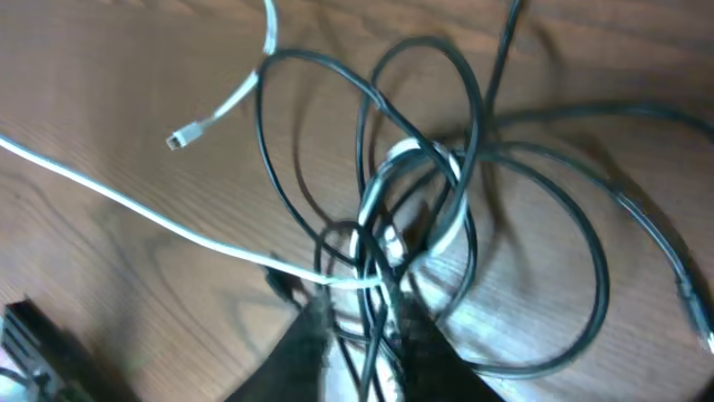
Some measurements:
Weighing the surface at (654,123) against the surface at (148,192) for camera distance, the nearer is the surface at (654,123).
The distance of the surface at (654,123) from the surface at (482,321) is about 12.6 cm.
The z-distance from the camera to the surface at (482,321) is 20.0 cm.
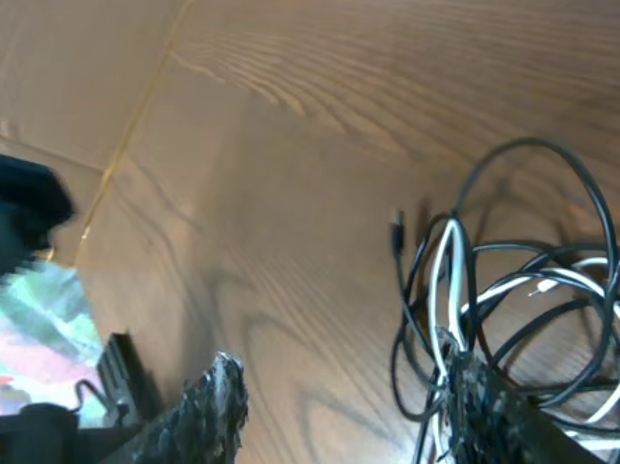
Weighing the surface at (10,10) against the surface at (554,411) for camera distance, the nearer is the surface at (554,411).
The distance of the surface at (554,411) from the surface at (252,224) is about 35.0 cm.
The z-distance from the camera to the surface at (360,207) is 39.5 cm.
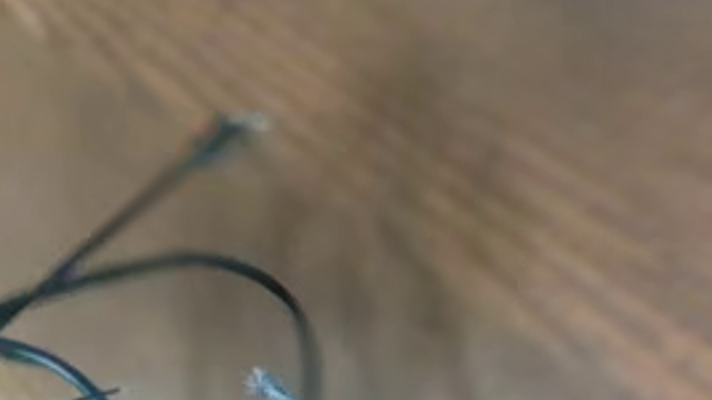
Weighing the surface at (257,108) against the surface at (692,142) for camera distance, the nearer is the surface at (692,142).
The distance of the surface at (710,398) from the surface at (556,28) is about 17.0 cm.
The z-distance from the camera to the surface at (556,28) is 41.9 cm.
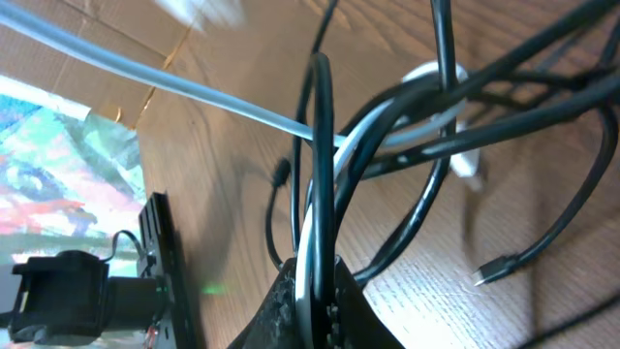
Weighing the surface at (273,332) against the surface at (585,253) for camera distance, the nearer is the surface at (273,332).
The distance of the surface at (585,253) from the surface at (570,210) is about 2.3 cm.
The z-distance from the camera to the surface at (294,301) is 7.3 cm.
